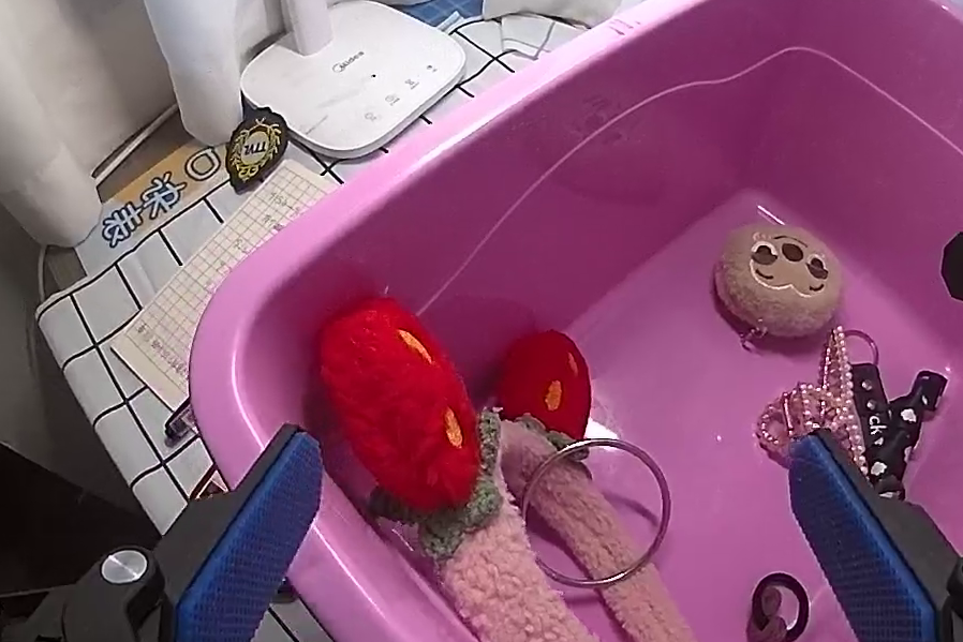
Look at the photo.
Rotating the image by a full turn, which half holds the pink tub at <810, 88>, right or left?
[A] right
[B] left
A
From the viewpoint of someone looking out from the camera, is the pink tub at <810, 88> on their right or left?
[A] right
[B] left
A
